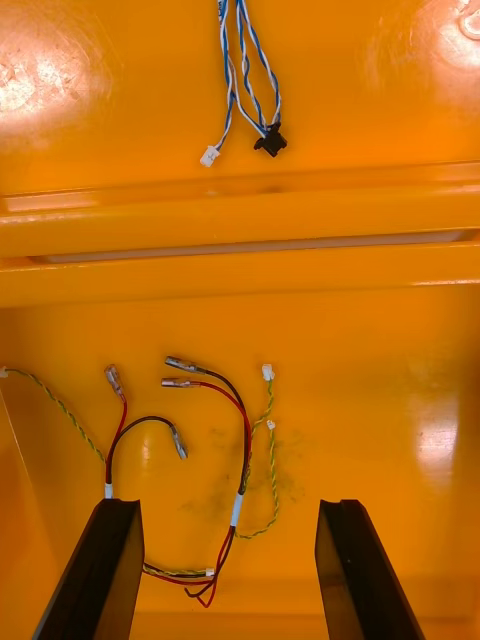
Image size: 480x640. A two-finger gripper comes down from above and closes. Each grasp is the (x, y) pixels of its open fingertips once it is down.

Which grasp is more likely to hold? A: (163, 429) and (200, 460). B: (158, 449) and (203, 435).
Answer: B

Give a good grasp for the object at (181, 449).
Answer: [[159, 445], [201, 435]]

